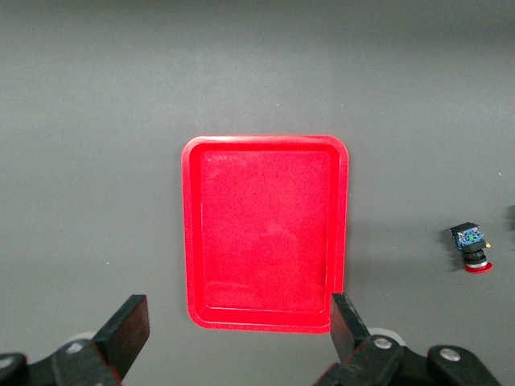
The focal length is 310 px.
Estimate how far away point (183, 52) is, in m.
0.51
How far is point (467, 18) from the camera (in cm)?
46.6
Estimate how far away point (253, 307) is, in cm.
55.3
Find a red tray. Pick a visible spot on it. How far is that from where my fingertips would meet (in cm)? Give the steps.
Where the fingertips would meet: pixel (240, 314), depth ≈ 16.4 cm
Red tray: pixel (265, 196), depth ≈ 52.6 cm
Ahead = object depth - fingertip depth = 52.6 - 16.4 = 36.2 cm
Right of the fingertips ≈ 2.0 cm
Down from the fingertips ≈ -6.2 cm
Distance = √(ahead² + right² + down²) = √(36.2² + 2.0² + (-6.2)²) = 36.8 cm
